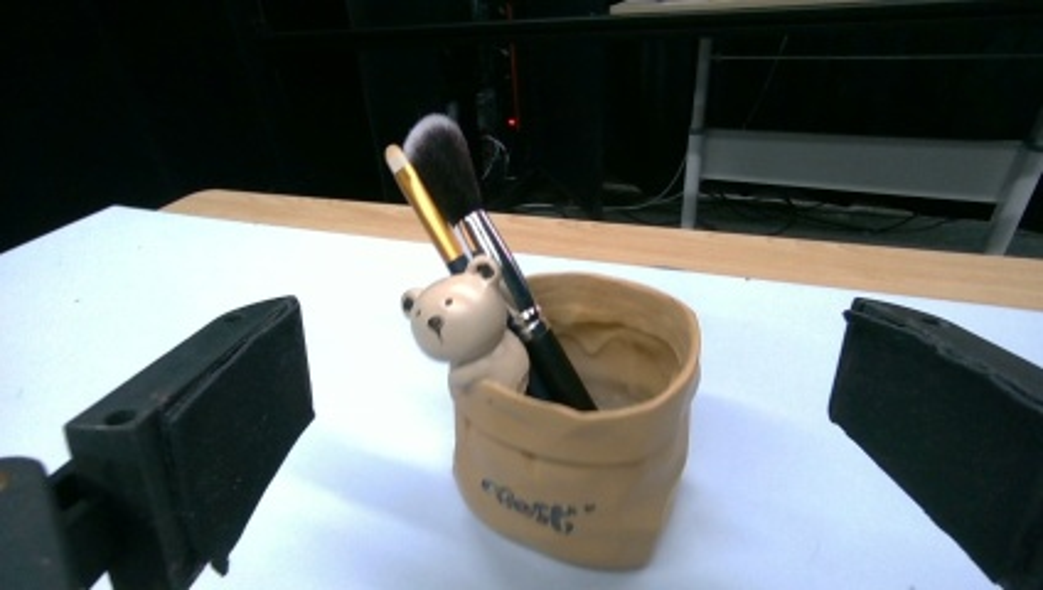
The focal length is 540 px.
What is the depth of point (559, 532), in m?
0.165
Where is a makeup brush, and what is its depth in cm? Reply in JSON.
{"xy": [436, 143], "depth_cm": 17.6}
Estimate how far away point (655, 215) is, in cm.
177.4
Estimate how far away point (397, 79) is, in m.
1.375
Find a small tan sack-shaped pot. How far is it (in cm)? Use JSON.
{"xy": [567, 473], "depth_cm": 15.0}
